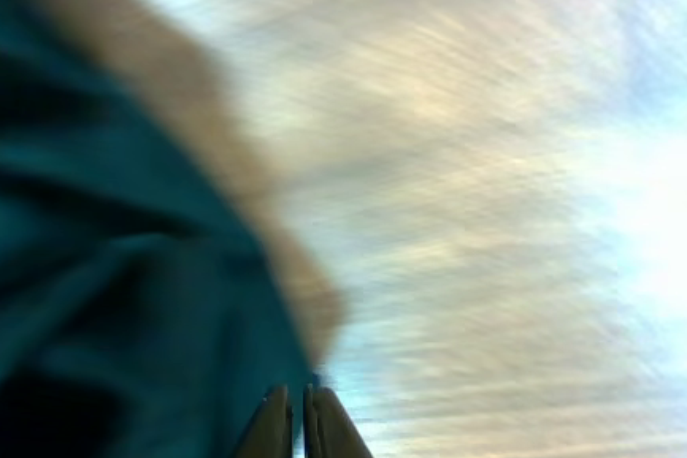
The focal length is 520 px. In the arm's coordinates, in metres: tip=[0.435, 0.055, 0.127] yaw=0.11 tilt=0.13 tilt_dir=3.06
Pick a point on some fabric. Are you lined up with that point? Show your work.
Fabric: at (53, 343)
Where the gripper would land: (350, 183)
Gap right in the image ≈ -0.137 m
Gap up in the image ≈ -0.079 m
Image right, in the arm's axes = (cos(yaw), sin(yaw)) = (cos(0.11), sin(0.11)) = (0.994, 0.110)
Image up, in the arm's axes = (-sin(yaw), cos(yaw)) = (-0.110, 0.994)
Move = gap right × image right + gap up × image up = -0.137 × (0.994, 0.110) + (-0.079) × (-0.110, 0.994) = (-0.127, -0.094) m
Goal = tip + move = (0.435, 0.055) + (-0.127, -0.094) = (0.308, -0.039) m
Length of the move = √((-0.127)² + (-0.094)²) = 0.158 m
Lined up (within 0.02 m)? 0.158 ≥ 0.02, so no
